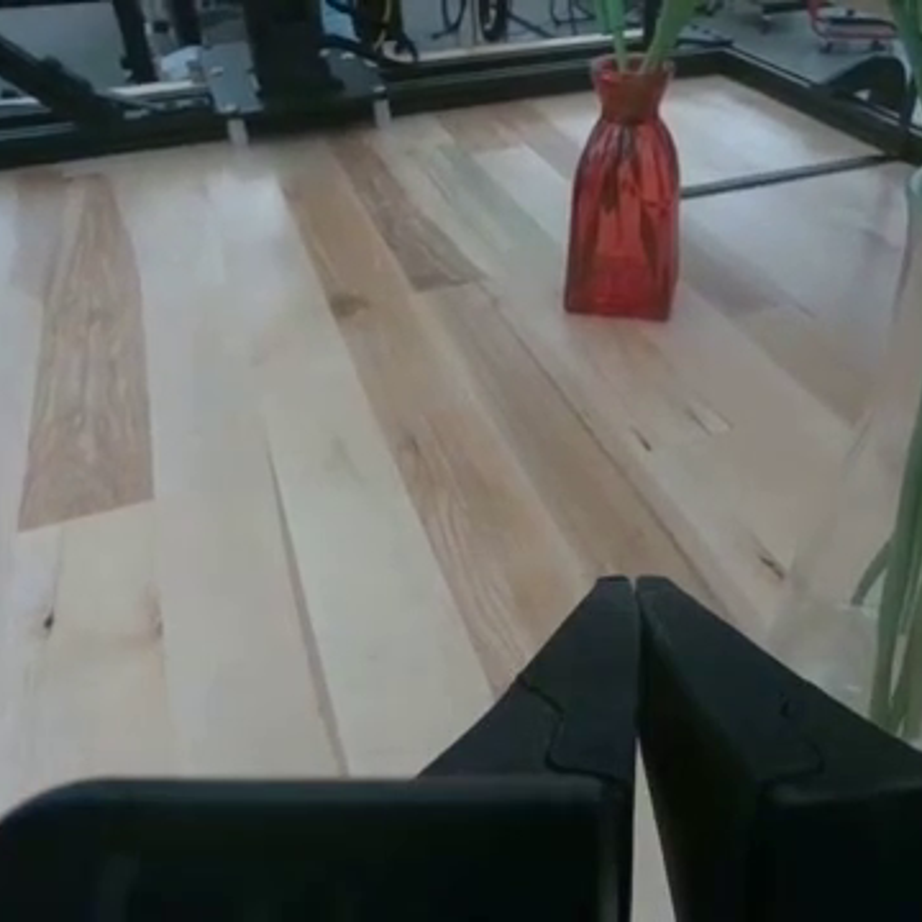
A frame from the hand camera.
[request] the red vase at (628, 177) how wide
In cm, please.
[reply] 4.8
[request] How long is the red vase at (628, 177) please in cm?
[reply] 10.7
